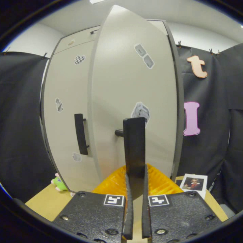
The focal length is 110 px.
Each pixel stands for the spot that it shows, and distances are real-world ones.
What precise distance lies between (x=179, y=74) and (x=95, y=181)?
21.38 inches

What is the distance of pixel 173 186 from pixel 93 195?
6.9 centimetres

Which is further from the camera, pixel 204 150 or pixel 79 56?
pixel 204 150

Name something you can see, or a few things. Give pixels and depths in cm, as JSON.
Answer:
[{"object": "small printed photo card", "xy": [193, 183], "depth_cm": 45.1}]

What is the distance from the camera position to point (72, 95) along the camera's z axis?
1.121ft

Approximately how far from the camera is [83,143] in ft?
1.054

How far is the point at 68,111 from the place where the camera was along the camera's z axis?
1.151 ft

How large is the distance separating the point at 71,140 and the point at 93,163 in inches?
4.97

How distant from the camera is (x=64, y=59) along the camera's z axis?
343 mm

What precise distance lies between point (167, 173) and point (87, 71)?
475mm

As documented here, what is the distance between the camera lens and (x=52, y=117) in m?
0.367

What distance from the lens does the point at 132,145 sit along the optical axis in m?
0.110

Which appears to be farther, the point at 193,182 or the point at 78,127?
the point at 193,182

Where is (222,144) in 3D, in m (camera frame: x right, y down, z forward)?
(0.980, 0.252, 0.704)

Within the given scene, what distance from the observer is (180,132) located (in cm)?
28.1

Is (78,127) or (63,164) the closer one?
(78,127)

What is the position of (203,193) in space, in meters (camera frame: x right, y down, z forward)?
(0.429, 0.451, 0.330)

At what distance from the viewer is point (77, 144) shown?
1.192 feet
